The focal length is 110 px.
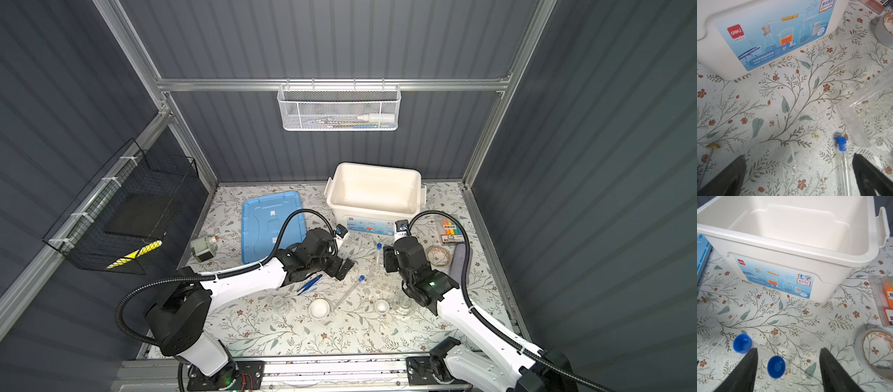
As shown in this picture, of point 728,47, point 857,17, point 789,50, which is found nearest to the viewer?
point 728,47

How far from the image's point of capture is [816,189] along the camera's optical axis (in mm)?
168

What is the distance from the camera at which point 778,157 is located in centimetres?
18.3

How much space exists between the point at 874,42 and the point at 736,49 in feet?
0.979

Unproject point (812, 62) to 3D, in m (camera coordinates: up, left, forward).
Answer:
(0.072, -0.040, 0.241)

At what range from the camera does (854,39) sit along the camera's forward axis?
26.1cm

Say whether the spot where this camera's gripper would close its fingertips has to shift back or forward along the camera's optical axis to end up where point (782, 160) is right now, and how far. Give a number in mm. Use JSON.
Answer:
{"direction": "forward", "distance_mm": 87}

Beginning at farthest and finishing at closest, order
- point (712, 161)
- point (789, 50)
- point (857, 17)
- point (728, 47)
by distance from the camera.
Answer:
point (857, 17) → point (789, 50) → point (712, 161) → point (728, 47)

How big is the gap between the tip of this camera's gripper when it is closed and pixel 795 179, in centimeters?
10.5

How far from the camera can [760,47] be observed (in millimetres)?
180

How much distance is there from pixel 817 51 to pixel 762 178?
250mm

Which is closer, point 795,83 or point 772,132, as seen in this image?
point 772,132

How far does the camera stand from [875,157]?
18.1 centimetres

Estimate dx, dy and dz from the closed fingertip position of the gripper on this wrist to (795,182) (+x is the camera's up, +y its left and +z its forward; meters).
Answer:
(-0.072, 0.002, 0.077)

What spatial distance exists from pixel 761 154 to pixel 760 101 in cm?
8.6

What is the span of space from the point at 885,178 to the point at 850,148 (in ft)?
0.431

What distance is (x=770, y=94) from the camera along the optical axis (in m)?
0.217

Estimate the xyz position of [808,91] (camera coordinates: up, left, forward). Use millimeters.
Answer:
(13, -28, 219)

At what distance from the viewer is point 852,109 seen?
0.203 meters

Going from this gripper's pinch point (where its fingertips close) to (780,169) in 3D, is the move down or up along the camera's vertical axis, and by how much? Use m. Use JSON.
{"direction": "down", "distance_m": 0.056}

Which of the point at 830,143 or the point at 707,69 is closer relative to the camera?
the point at 830,143

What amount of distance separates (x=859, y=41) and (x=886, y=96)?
0.444 ft

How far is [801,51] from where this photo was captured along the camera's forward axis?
0.822 feet

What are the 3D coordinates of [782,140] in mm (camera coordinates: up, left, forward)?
(-69, 21, 191)

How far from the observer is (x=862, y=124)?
0.644 ft

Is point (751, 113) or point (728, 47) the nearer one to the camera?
point (728, 47)

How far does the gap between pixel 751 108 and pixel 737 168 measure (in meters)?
0.134
